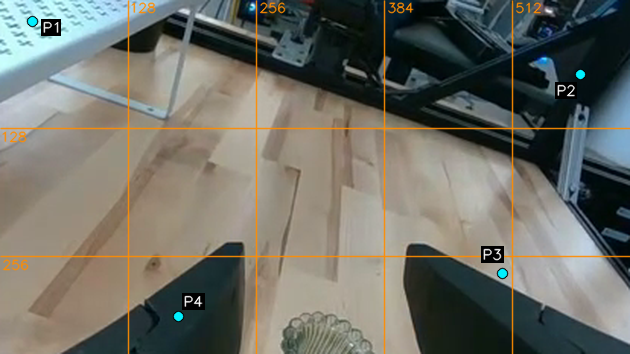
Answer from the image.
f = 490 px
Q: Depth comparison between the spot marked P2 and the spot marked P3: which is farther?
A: the spot marked P2
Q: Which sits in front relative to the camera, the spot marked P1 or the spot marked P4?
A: the spot marked P4
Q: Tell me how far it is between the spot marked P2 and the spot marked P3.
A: roughly 425 mm
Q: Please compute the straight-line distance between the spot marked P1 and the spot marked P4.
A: roughly 240 mm
